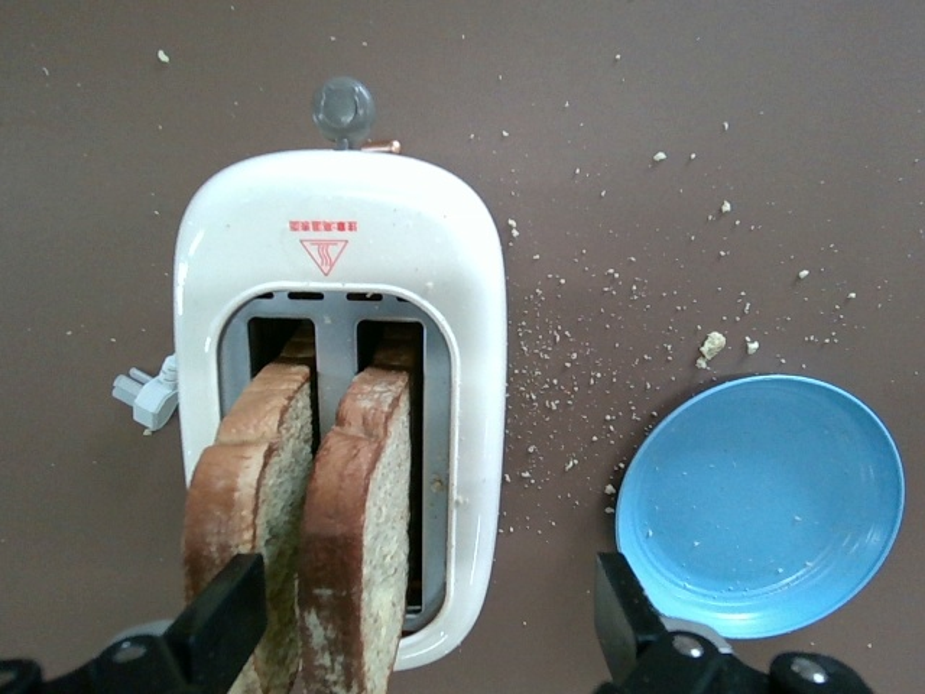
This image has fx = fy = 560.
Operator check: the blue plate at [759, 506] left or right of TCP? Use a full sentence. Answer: In the photo, the blue plate at [759, 506] is found to the right of the gripper.
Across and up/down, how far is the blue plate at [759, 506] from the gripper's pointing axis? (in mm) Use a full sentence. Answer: In the gripper frame, pointing the fingers straight at the blue plate at [759, 506] calls for a shift of 219 mm to the right and 68 mm down.
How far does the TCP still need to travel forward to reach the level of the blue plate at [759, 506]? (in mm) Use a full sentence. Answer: For the fingertips to be even with the blue plate at [759, 506], the arm must advance 230 mm.
